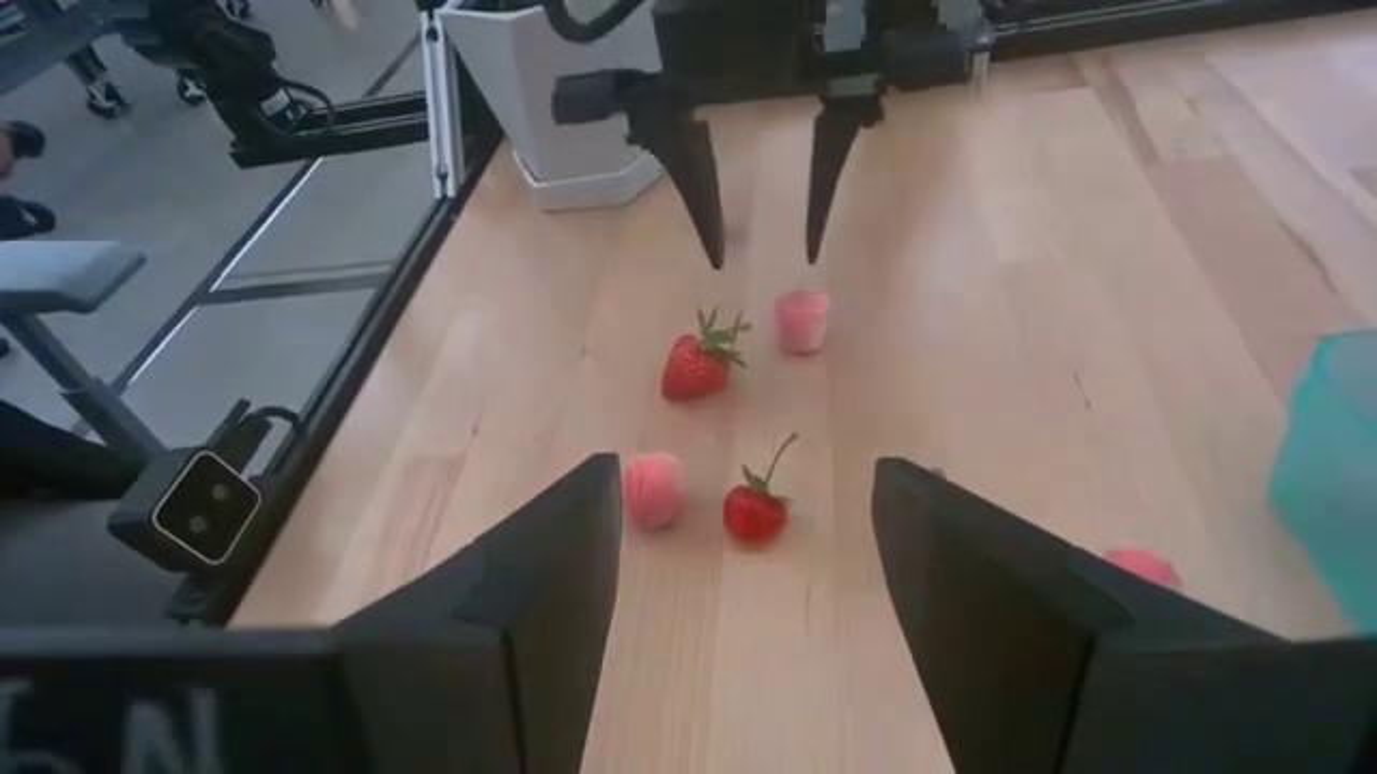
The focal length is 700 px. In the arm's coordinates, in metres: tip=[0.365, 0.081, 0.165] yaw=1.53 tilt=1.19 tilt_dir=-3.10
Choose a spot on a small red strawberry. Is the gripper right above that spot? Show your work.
Small red strawberry: at (696, 377)
Where the gripper would land: below the picture
Offset right in the picture ~ -0.037 m
Offset up in the picture ~ 0.196 m
Picture right, in the arm's axes = (cos(yaw), sin(yaw)) = (cos(1.53), sin(1.53)) = (0.041, 0.999)
Picture up, in the arm's axes = (-sin(yaw), cos(yaw)) = (-0.999, 0.041)
Move = offset right * picture right + offset up * picture up = -0.037 * (0.041, 0.999) + 0.196 * (-0.999, 0.041) = (-0.197, -0.029) m
New position = tip + move = (0.365, 0.081) + (-0.197, -0.029) = (0.168, 0.052) m
Distance to move = sqrt((-0.197)**2 + (-0.029)**2) = 0.199 m
Lined up (within 0.02 m)? 0.199 >= 0.02, so no
